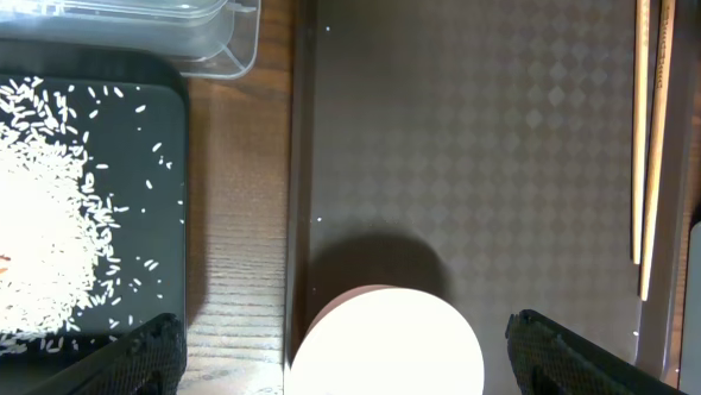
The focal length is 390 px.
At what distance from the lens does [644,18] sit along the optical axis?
30.0 centimetres

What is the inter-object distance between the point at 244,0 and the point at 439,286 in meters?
0.232

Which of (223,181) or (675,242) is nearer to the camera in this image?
(223,181)

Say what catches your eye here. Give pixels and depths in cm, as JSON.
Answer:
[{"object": "white bowl", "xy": [387, 350], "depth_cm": 22.4}, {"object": "black tray", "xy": [163, 207], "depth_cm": 23.9}]

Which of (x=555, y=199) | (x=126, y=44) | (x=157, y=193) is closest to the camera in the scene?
(x=126, y=44)

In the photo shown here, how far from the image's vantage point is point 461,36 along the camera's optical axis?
0.272 metres

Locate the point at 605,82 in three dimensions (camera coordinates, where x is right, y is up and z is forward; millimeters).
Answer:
(196, 88, 298)

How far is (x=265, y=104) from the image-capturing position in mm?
250

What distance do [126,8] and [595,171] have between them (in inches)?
12.81

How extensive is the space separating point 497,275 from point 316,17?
22.3cm

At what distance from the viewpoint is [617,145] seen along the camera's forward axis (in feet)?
0.995

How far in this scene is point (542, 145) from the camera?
29.0 cm

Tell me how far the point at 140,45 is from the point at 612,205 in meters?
0.347

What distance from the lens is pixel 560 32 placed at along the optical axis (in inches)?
11.32

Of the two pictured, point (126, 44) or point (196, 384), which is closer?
point (126, 44)

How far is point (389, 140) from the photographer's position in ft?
0.871

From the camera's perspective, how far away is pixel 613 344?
0.314 m

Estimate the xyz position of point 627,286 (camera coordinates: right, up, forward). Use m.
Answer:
(0.224, -0.071, 0.313)
